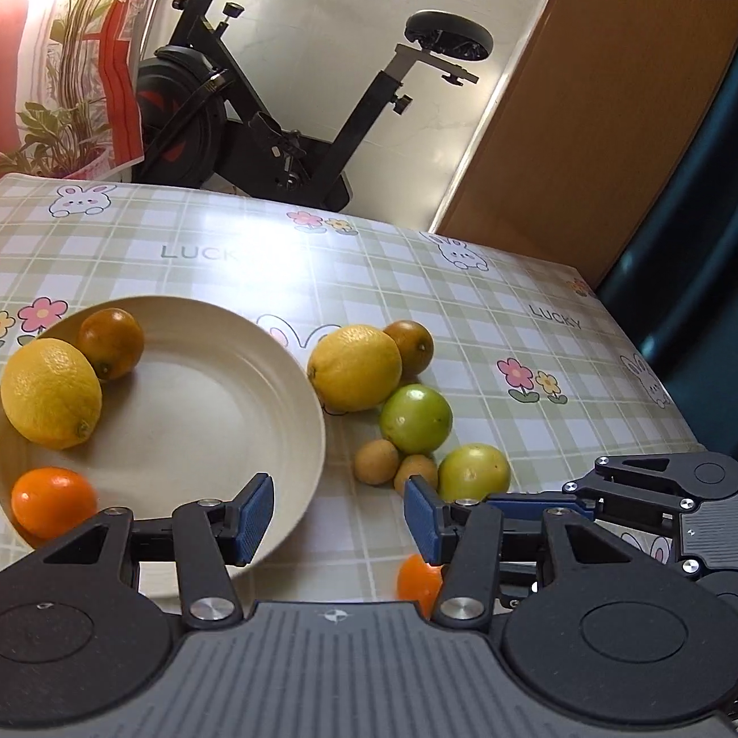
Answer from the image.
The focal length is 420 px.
**Question:** If this scene were split into depth-ordered layers for compositing, would the layer for the lemon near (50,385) sit above the layer for the green fruit near (416,419)?
**Answer:** yes

**Question:** Would the left-right distance between the green fruit near (416,419) and the lemon start shrinking if the green fruit near (416,419) rolled toward the left of the picture?
**Answer:** yes

**Question:** Sweeping a sheet leftward across the whole view, which ends up covered last: the small orange near (50,500) or the green fruit near (416,419)?
**Answer:** the small orange

**Question:** If this scene were split into depth-ordered layers for compositing, would the layer for the green fruit near (416,419) sit above the layer for the small orange near (50,500)?
**Answer:** no

**Question:** Suppose the photo fades out column by column, beginning on the right. Is the lemon gone before the middle of the picture?
**Answer:** no

